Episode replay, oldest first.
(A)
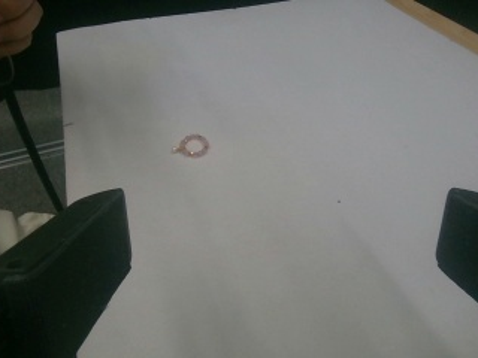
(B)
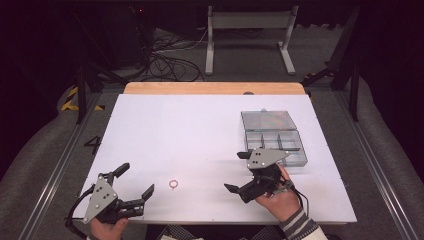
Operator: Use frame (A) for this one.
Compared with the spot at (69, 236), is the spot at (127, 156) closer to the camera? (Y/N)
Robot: N.
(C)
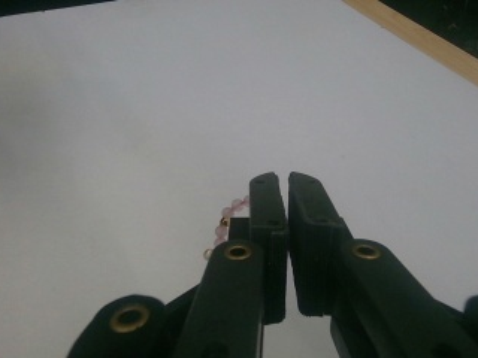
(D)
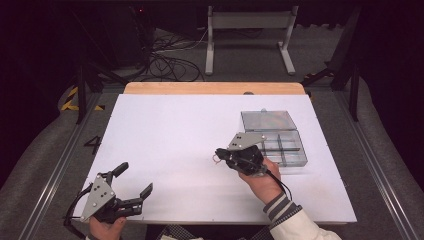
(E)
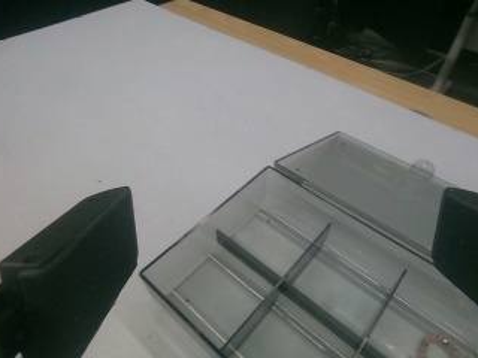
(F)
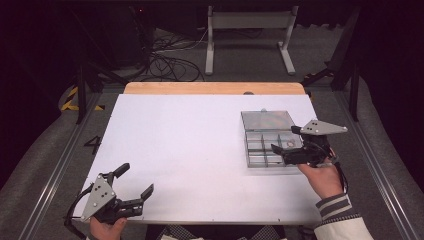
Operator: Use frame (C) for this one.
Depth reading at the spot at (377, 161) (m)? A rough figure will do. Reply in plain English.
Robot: It's roughly 0.28 m from the lens.
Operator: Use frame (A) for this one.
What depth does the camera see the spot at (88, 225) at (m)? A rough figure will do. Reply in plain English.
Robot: It's about 0.07 m away.
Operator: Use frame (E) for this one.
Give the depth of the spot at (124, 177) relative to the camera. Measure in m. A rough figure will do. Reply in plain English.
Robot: It's about 0.31 m away.
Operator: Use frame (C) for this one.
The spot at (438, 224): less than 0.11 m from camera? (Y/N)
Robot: N.
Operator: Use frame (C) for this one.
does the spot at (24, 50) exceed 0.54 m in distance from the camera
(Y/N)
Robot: N.
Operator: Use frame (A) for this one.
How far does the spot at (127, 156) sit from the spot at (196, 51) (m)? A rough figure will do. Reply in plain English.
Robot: Roughly 0.20 m.
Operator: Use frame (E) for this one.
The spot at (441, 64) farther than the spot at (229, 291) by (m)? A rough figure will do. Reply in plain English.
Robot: I'd say 1.47 m.
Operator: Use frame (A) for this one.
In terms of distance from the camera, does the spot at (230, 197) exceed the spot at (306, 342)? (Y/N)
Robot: Y.
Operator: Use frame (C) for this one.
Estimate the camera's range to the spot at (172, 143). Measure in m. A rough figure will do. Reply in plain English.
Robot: Maybe 0.28 m.
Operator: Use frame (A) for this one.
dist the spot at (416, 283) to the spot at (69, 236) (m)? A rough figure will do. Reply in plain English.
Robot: Estimated: 0.22 m.
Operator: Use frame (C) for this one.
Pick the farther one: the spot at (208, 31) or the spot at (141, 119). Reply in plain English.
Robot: The spot at (208, 31) is farther.
